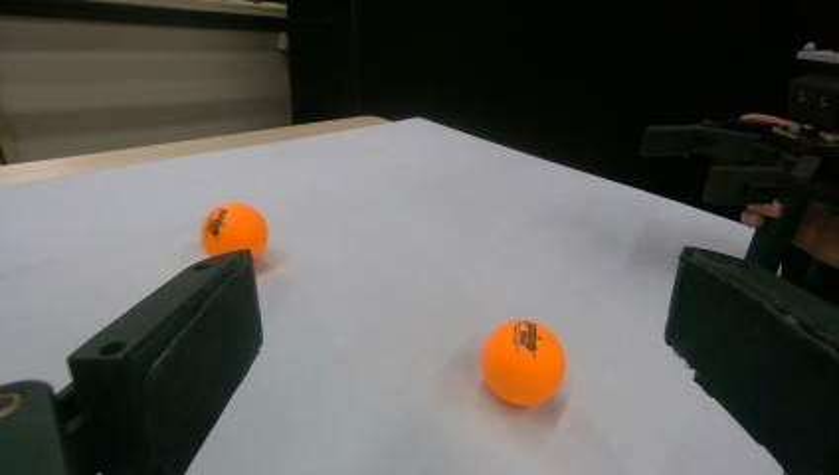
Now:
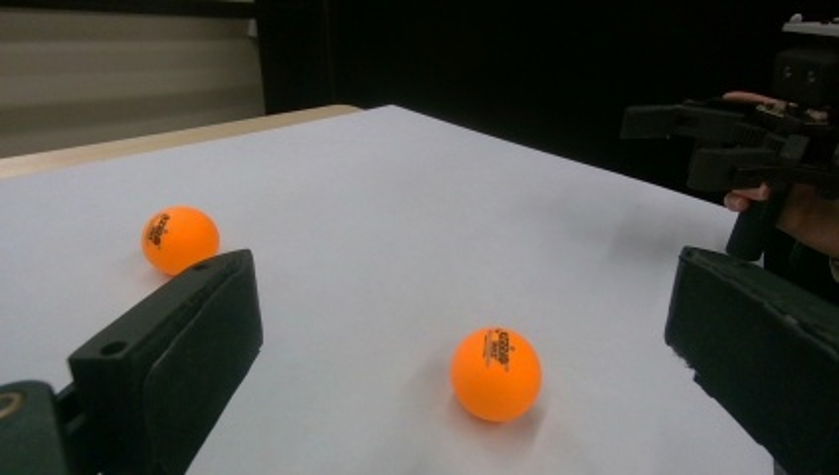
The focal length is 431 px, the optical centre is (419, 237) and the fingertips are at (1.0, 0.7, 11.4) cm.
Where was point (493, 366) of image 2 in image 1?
[522, 352]
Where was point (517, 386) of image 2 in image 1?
[543, 372]
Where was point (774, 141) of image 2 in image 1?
[787, 160]
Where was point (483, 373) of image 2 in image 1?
[513, 358]
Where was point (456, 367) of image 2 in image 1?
[487, 353]
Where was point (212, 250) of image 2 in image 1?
[262, 243]
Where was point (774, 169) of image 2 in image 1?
[787, 186]
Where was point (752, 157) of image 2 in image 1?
[765, 175]
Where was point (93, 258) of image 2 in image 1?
[156, 247]
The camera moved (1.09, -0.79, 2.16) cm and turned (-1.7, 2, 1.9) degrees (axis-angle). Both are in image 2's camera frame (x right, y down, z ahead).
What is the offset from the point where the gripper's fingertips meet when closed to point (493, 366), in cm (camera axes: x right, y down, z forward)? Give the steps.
In image 1: (522, 352)
Lens distortion: small
Corrected for the turn = (522, 352) rotated by (1.7, -2, -1.9) degrees = (509, 334)
Disparity in y = 334 − 366 = -32 px
Pixels from centre = 334 − 237 = 97 px
Depth = (focal length × move down − pixels from centre × move ahead) ÷ disparity = (431 × (-0.79) − 97 × 2.16) ÷ (-32) = (-340.49 − 209.52) ÷ (-32) = -550.01 ÷ (-32) = 17.2 cm
Right of the camera = (x − centre x) × depth ÷ focal length = (493 − 419) × 17.2 ÷ 431 = 3.0 cm
Down from the camera = (y − centre y) × depth ÷ focal length = (366 − 237) × 17.2 ÷ 431 = 5.1 cm
From the fingertips = (right, down, depth) − fingertips = (3.0, 5.1, 17.2) − (1.0, 0.7, 11.4) = (2.0, 4.4, 5.8) cm
Is that point where the fingertips would close? no
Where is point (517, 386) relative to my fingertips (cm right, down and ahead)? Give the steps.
In image 1: (543, 372)
Lens distortion: small
Corrected for the turn = (543, 372) rotated by (1.7, -2, -1.9) degrees = (530, 353)
Disparity in y = 353 − 386 = -33 px
Pixels from centre = 353 − 237 = 116 px
Depth = (focal length × move down − pixels from centre × move ahead) ÷ disparity = (431 × (-0.79) − 116 × 2.16) ÷ (-33) = (-340.49 − 250.56) ÷ (-33) = -591.05 ÷ (-33) = 17.9 cm
Right of the camera = (x − centre x) × depth ÷ focal length = (517 − 419) × 17.9 ÷ 431 = 4.1 cm
Down from the camera = (y − centre y) × depth ÷ focal length = (386 − 237) × 17.9 ÷ 431 = 6.2 cm
From the fingertips = (right, down, depth) − fingertips = (4.1, 6.2, 17.9) − (1.0, 0.7, 11.4) = (3.1, 5.5, 6.5) cm
Is that point where the fingertips would close? no
